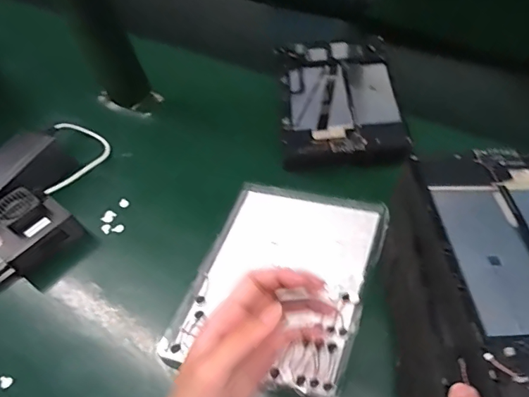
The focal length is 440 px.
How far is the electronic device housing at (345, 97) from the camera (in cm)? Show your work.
Edge pixels: (281, 138), (411, 138)
True span ≈ 16.8 cm
Span in the image = 411 - 281 = 130 px
Distance = focal length · true span / span in the image = 440 · 16.8 / 130 = 56.9 cm
